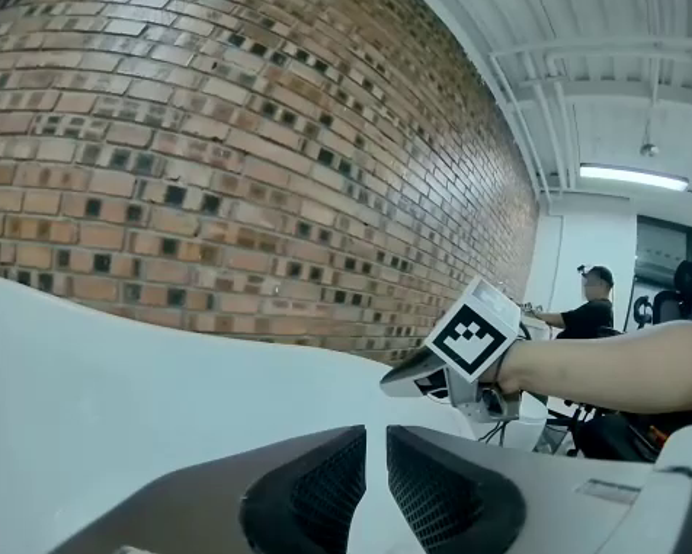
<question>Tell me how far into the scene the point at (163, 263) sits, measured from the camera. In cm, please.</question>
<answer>46.0 cm</answer>
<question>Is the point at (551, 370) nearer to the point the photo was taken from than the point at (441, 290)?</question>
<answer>yes</answer>
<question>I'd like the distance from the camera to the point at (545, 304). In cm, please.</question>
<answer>218.5 cm</answer>
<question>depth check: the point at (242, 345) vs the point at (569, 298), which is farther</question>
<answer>the point at (569, 298)</answer>
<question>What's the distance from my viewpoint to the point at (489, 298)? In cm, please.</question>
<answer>19.5 cm</answer>
